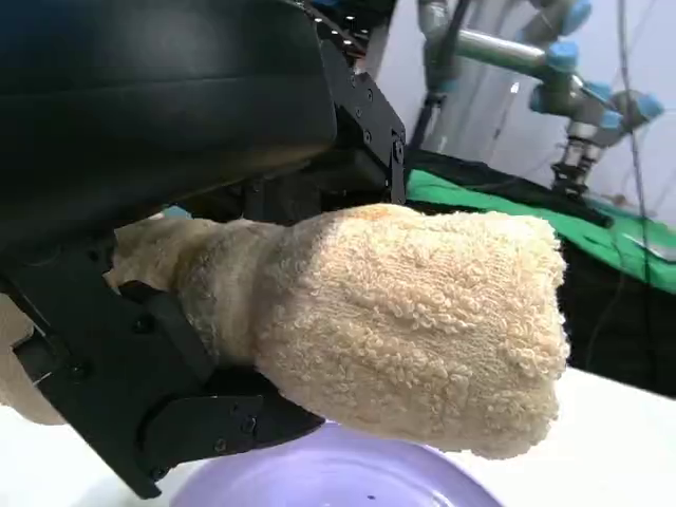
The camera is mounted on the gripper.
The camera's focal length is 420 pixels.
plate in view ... true
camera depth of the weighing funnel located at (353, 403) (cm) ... weighing funnel not visible
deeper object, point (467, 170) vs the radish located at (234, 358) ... not in view
